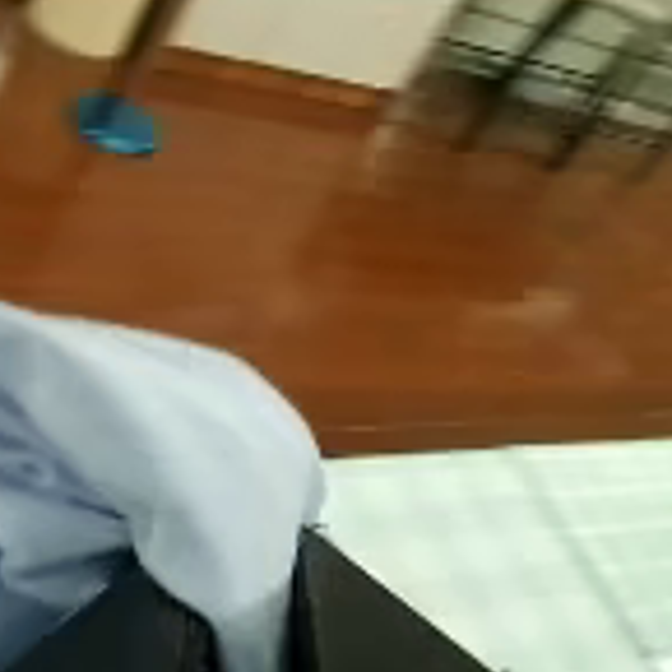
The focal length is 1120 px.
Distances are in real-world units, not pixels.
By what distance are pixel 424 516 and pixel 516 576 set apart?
100 mm

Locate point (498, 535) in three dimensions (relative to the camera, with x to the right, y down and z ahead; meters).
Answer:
(0.151, 0.186, 1.039)

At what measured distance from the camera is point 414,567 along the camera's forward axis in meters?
0.950

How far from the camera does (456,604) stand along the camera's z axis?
94.1 cm

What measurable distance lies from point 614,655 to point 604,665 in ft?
0.068

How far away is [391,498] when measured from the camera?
100.3cm

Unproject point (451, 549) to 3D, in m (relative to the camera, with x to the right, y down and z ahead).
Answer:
(0.103, 0.190, 0.992)

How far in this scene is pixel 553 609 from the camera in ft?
3.279

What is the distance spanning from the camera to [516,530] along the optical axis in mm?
1061

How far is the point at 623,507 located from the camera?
3.879ft

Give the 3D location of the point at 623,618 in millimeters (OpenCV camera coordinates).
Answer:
(266, 263, 1038)

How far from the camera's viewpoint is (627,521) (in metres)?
1.163

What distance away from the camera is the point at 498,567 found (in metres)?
1.005

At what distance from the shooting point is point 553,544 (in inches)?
42.23
